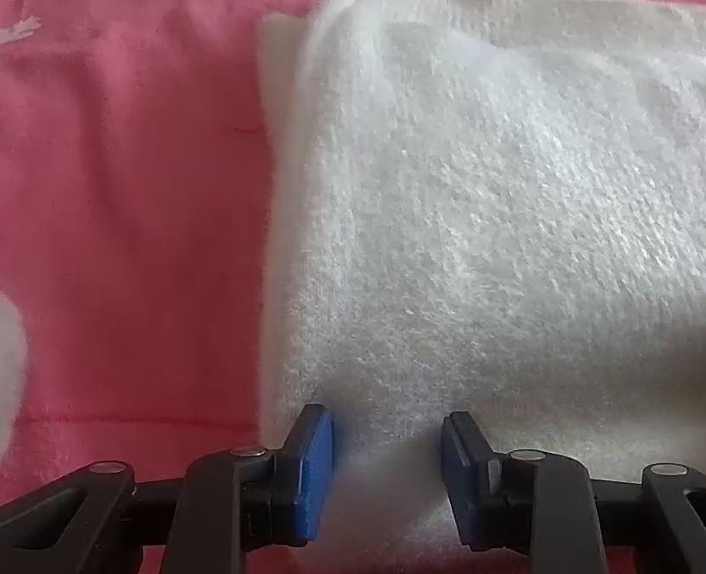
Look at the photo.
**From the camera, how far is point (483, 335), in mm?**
163 millimetres

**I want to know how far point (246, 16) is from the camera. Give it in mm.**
325 millimetres

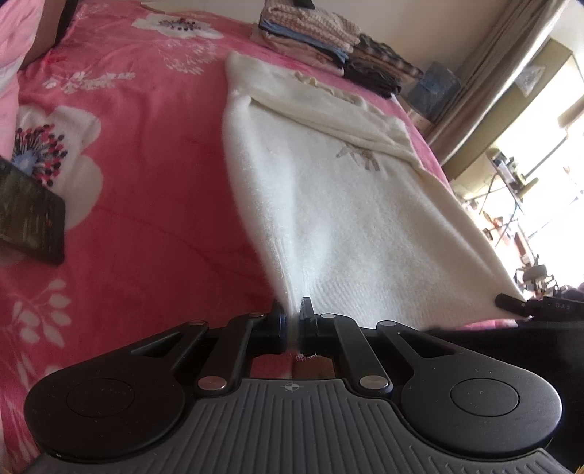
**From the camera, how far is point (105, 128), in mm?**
255 millimetres

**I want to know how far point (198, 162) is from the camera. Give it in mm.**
295 millimetres

